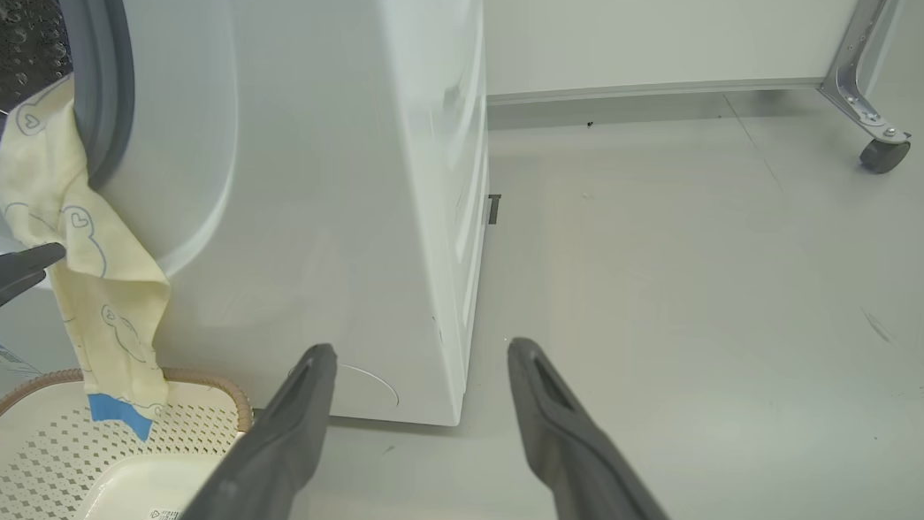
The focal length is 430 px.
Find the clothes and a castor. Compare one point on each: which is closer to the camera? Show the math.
Clothes: pixel (97, 271), depth ≈ 28.0 cm
Castor: pixel (885, 152), depth ≈ 61.6 cm
Depths: 28.0 < 61.6
Closer: clothes
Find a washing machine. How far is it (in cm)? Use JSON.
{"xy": [318, 156], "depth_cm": 22.4}
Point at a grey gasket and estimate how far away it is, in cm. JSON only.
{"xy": [115, 87], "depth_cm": 23.4}
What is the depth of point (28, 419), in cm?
42.7
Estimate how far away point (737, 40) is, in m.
0.665
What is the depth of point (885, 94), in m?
0.744
